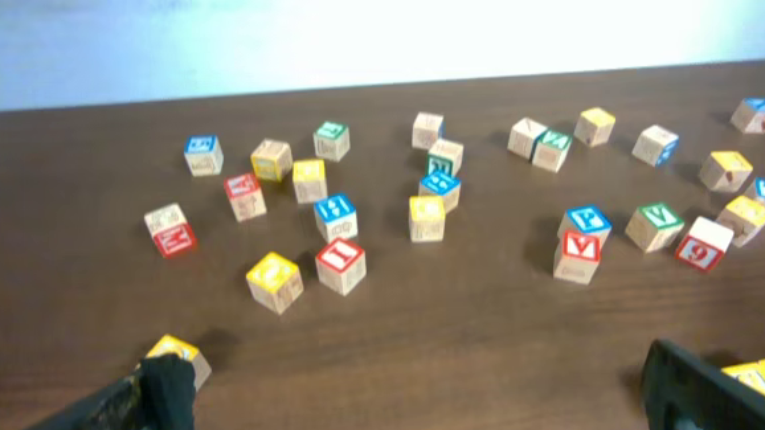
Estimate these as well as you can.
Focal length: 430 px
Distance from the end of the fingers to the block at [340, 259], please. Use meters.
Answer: The block at [340, 259] is 0.258 meters away.
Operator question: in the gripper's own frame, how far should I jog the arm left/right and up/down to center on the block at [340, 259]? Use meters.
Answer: The alignment correction needed for the block at [340, 259] in the gripper's own frame is 0.050 meters to the left and 0.107 meters down.
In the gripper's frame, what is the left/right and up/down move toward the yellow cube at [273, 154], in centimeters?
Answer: Move 13.4 centimeters to the left and 5.8 centimeters down.
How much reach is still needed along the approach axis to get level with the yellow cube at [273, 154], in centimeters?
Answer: 35.8 centimeters ahead.
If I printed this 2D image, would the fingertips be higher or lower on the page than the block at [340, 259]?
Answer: In the 2D image, the fingertips appear lower than the block at [340, 259].
